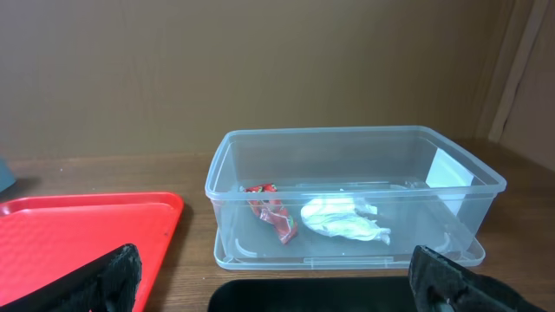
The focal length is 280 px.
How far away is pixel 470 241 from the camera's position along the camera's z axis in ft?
1.06

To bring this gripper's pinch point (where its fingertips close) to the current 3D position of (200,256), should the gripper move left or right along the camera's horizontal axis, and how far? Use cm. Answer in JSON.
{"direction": "left", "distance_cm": 9.2}

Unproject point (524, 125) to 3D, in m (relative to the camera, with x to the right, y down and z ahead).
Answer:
(0.513, -0.062, 0.573)

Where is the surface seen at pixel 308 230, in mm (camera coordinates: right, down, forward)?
(38, 85, 317)

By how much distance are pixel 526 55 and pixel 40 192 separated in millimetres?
960

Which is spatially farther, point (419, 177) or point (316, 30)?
point (316, 30)

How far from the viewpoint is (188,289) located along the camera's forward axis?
30.6cm

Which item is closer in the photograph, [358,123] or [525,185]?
[525,185]

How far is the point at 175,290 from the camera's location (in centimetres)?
30.6

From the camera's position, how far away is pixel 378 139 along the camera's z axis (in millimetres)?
443

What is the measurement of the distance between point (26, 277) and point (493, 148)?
0.84 metres

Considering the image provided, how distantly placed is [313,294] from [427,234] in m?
0.15

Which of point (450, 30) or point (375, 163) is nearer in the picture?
point (375, 163)

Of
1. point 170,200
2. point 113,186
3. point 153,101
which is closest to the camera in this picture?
point 170,200

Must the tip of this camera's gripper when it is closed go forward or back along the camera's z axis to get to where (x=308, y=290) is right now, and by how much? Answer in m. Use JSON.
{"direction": "forward", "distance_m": 0.170}

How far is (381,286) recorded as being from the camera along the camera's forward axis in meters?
0.27

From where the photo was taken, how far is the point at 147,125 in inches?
23.49

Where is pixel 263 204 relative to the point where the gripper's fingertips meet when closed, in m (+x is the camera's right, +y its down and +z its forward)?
(-0.012, 0.015, 0.195)

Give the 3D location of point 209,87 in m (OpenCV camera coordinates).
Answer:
(-0.133, -0.136, 0.570)

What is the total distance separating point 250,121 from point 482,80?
0.50 metres

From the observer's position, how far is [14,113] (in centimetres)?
57.0

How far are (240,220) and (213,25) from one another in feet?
1.26

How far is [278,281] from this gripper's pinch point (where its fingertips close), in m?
0.19

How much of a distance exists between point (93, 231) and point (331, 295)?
0.34 metres

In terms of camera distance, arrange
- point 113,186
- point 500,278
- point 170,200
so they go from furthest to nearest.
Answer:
point 113,186, point 170,200, point 500,278

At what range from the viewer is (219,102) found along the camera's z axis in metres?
0.58

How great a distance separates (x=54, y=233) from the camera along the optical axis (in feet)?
1.28
